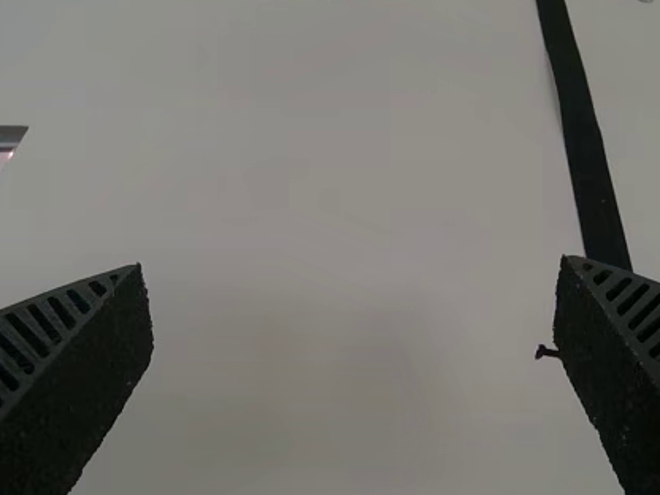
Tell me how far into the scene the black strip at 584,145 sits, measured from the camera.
15.3 inches
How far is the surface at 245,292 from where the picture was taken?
13.2 inches
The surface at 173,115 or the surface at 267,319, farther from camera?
The surface at 173,115
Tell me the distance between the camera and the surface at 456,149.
15.6 inches
